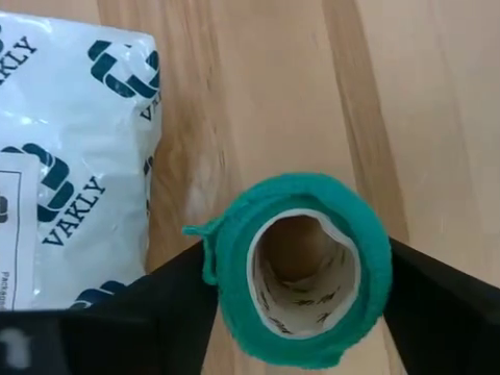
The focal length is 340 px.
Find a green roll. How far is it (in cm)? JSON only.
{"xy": [297, 322], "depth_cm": 8.9}
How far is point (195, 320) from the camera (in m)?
0.08
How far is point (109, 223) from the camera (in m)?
0.10
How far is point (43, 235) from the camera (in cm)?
9.6
